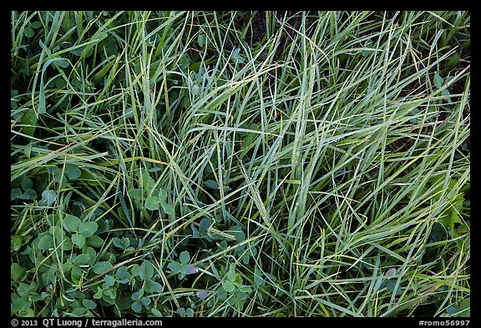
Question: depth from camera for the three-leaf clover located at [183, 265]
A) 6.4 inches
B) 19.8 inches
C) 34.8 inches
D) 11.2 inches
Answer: C

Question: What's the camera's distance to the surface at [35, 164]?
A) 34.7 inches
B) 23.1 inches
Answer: A

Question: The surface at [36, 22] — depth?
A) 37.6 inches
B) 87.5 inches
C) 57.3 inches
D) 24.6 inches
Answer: A

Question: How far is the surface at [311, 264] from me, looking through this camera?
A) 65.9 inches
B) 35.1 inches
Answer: B

